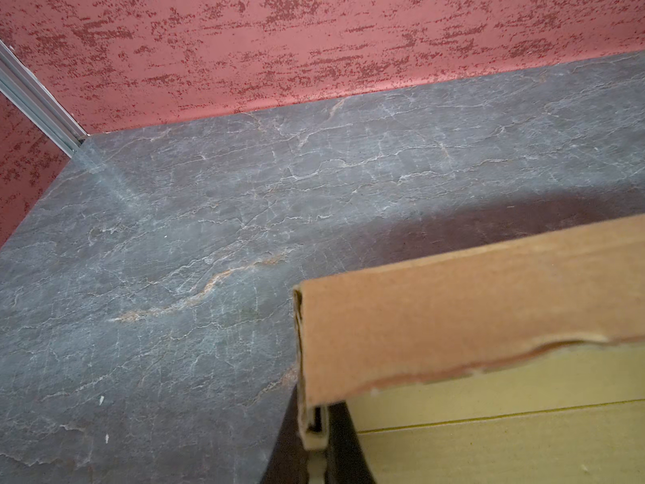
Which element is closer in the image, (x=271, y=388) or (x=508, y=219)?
(x=271, y=388)

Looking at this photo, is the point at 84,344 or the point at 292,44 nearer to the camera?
the point at 84,344

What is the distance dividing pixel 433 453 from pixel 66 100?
2.148ft

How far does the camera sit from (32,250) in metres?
0.32

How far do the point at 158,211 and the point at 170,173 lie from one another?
0.211 feet

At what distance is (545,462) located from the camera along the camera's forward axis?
156mm

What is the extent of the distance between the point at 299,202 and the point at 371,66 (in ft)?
0.77

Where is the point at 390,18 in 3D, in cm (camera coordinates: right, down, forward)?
(8.5, -26.3, 34.4)

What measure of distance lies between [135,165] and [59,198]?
0.11 meters

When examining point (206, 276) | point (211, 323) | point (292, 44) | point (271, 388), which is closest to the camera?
point (271, 388)

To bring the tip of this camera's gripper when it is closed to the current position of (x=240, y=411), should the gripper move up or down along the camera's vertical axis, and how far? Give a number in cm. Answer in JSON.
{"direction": "down", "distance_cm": 6.4}

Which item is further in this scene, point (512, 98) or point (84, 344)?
point (512, 98)

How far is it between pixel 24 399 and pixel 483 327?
346mm

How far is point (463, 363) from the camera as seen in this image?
6.1 centimetres

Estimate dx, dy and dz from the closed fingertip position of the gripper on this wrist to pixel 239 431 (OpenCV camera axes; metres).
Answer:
(-0.055, 0.073, 0.095)

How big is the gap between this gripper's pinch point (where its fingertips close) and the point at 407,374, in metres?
0.05

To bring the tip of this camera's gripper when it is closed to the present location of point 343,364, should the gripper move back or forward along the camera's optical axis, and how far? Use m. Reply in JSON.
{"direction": "back", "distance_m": 0.029}

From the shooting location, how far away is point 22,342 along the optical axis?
10.01 inches

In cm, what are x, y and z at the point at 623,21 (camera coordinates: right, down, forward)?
(37.0, -25.3, 34.3)

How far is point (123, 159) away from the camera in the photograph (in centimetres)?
39.6

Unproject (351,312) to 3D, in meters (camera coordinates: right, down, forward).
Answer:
(0.008, 0.018, 0.077)

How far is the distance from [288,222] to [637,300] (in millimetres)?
246

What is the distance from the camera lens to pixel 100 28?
358 mm

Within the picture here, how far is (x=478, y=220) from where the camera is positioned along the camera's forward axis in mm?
250

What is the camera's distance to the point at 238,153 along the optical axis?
360 millimetres

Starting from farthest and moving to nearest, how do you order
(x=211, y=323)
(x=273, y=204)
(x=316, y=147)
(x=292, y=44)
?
(x=292, y=44)
(x=316, y=147)
(x=273, y=204)
(x=211, y=323)

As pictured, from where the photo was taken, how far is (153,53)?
14.96 inches
